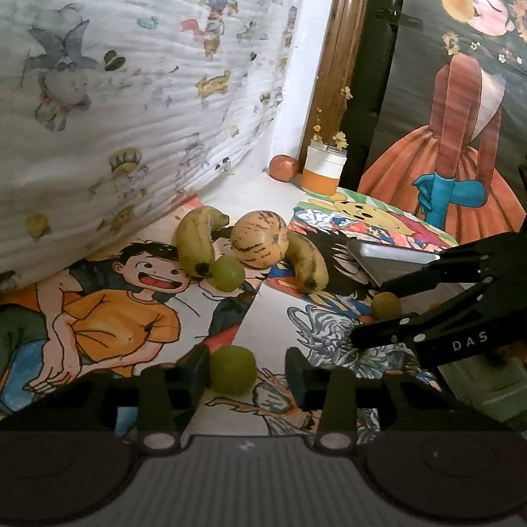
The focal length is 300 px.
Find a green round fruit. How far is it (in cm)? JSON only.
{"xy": [232, 367], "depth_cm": 14.4}
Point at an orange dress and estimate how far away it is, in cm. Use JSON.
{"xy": [439, 147], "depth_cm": 68.7}
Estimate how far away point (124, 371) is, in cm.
14.8
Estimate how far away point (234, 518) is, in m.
0.038
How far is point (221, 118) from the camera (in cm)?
30.3
